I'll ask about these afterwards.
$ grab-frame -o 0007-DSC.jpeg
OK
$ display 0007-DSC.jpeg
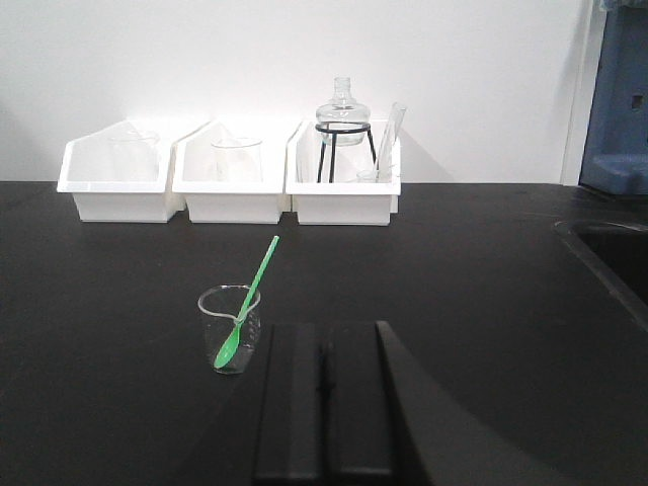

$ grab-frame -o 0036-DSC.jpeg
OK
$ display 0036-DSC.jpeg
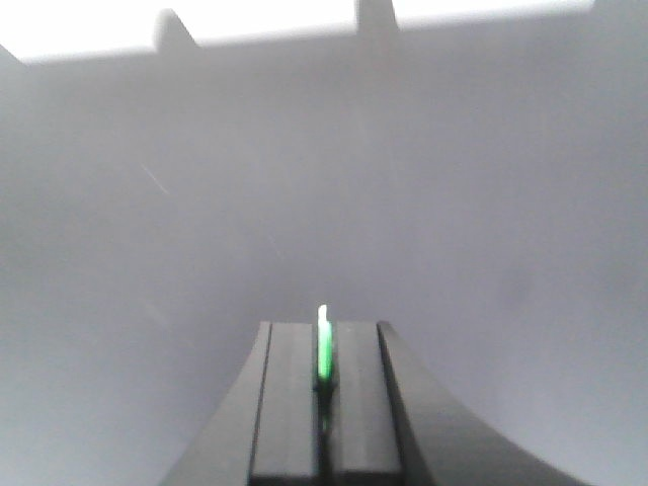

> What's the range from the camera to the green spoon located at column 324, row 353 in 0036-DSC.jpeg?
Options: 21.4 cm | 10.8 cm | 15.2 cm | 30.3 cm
10.8 cm
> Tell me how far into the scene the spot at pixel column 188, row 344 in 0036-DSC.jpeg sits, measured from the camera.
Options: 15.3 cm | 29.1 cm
29.1 cm
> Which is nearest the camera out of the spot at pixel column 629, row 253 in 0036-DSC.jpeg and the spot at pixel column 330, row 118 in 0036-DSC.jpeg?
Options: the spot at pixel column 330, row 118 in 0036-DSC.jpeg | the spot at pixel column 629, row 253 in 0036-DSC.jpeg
the spot at pixel column 629, row 253 in 0036-DSC.jpeg
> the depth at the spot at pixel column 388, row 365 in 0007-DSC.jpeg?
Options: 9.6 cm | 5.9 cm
9.6 cm
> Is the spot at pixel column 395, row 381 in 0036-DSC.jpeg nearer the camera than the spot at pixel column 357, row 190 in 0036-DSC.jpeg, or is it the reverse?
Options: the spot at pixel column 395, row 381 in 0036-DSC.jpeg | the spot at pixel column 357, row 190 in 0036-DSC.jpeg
the spot at pixel column 395, row 381 in 0036-DSC.jpeg
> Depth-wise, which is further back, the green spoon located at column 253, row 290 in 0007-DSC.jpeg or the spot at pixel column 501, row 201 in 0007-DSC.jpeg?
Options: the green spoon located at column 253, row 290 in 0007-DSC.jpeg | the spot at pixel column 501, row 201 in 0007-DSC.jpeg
the spot at pixel column 501, row 201 in 0007-DSC.jpeg
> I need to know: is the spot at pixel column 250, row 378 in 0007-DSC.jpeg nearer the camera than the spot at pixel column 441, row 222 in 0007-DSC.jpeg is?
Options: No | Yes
Yes
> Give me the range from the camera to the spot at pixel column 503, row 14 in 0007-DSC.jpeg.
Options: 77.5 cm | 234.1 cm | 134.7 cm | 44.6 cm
77.5 cm
